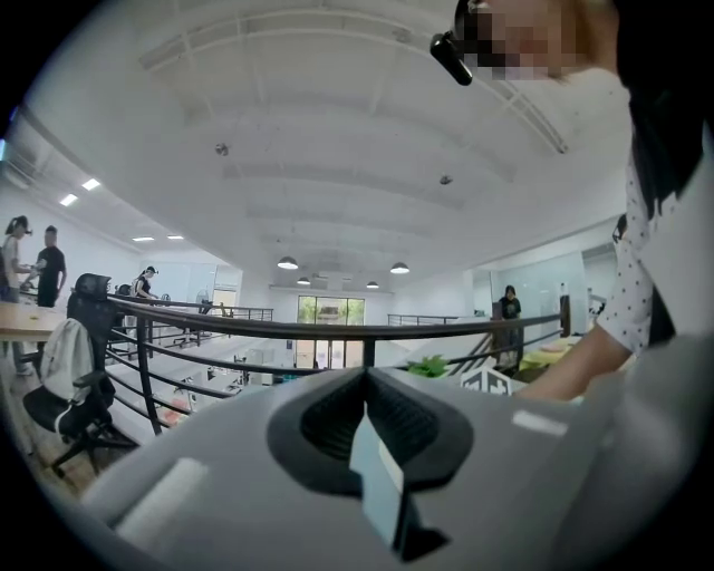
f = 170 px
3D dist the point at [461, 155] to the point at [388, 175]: 4.6 ft
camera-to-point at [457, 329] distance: 2.9 ft
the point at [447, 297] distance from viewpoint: 15.1 ft
